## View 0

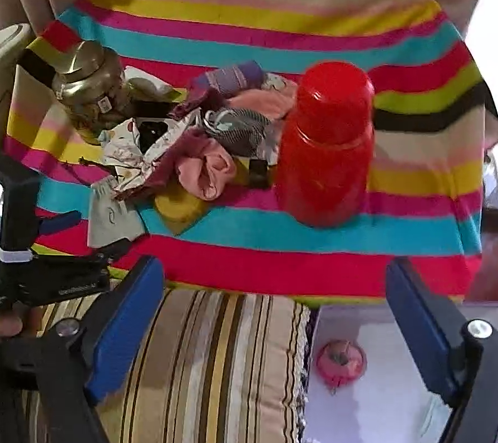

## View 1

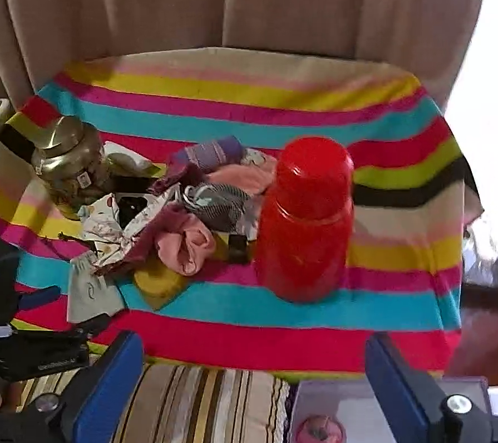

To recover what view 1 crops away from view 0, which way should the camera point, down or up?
Down

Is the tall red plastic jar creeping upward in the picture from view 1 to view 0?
Yes

